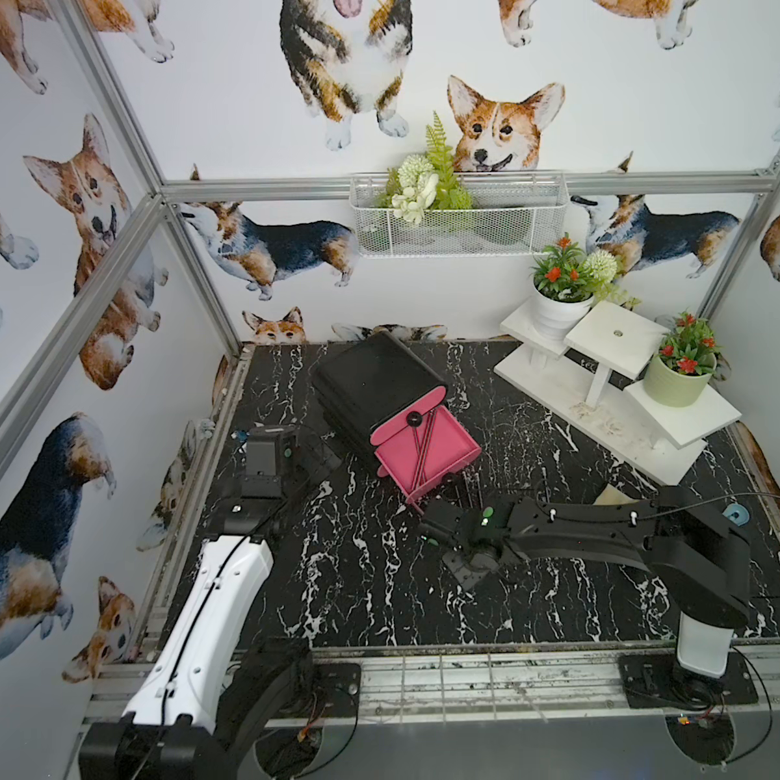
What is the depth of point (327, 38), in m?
0.774
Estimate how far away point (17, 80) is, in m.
0.647
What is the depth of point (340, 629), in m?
0.811
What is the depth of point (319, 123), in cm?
86.3
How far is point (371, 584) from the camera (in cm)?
86.0
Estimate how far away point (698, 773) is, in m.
0.689
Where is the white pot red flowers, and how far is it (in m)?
(566, 281), 0.921 m
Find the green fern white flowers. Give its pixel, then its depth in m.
(416, 185), 0.810 m
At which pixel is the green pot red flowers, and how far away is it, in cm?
(679, 372), 83.5 cm
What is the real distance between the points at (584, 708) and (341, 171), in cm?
99.6
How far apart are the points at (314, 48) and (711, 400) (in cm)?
92.7
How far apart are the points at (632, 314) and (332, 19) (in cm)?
72.5
